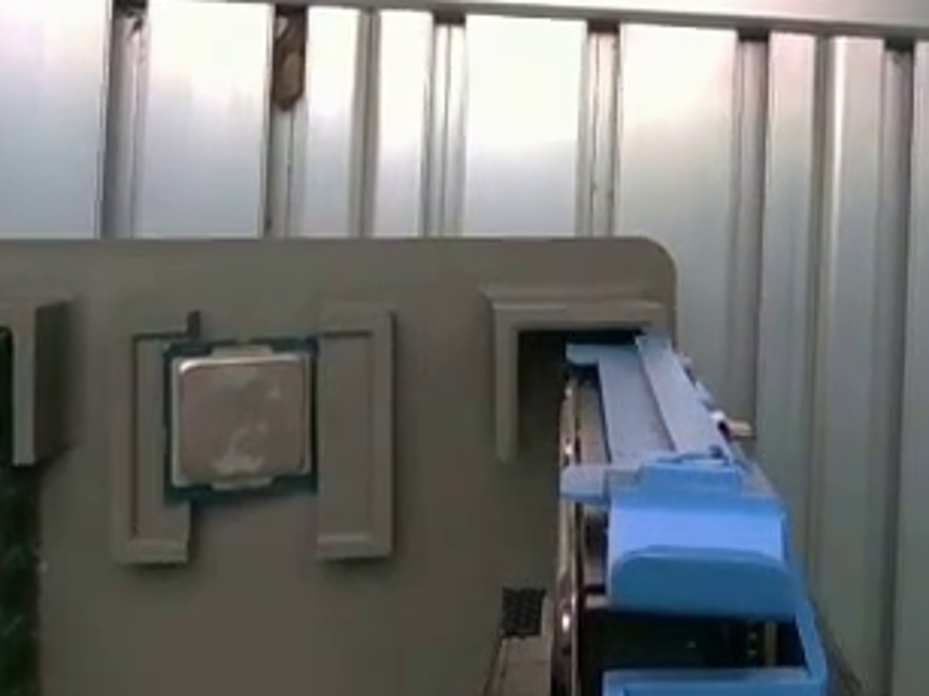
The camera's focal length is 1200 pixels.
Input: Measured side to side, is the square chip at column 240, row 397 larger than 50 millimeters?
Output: no
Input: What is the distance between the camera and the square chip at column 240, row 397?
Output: 11.2 inches, roughly.
